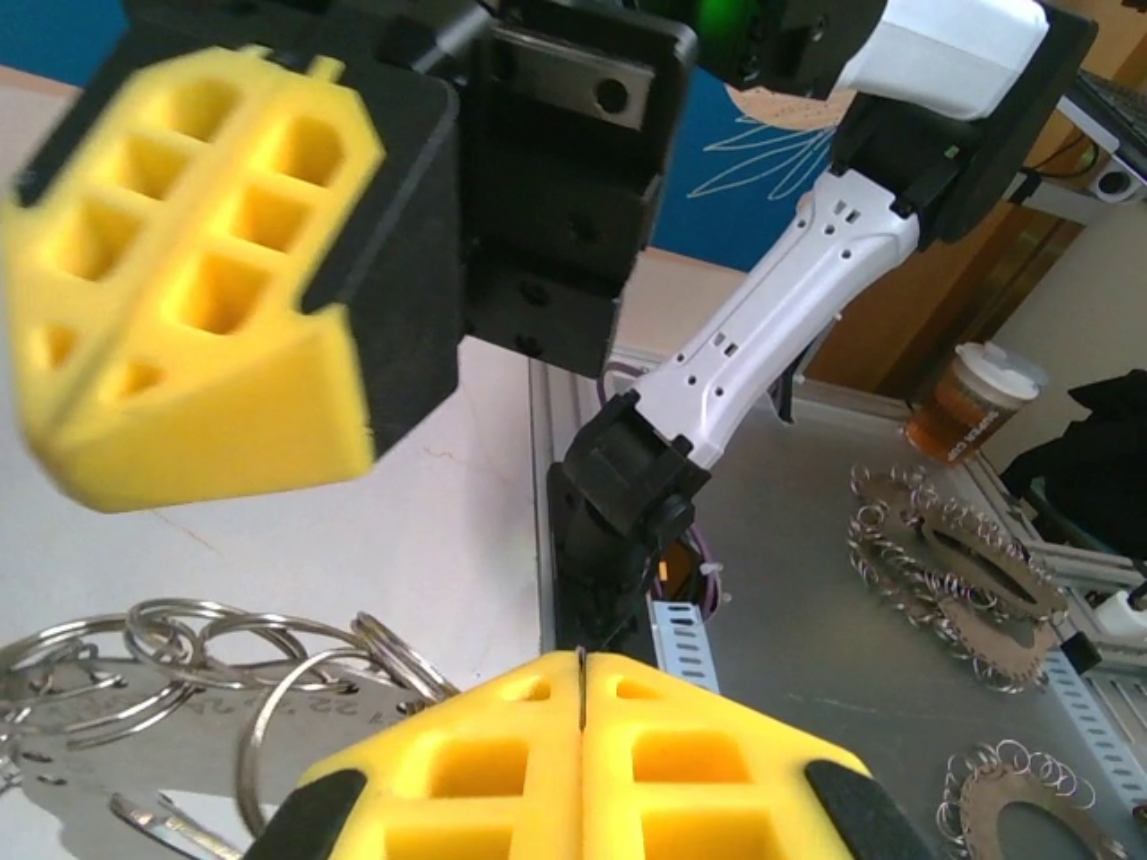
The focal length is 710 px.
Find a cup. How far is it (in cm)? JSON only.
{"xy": [968, 398], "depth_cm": 78.0}
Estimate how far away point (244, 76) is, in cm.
9.7
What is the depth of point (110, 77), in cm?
9.8
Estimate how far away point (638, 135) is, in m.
0.119
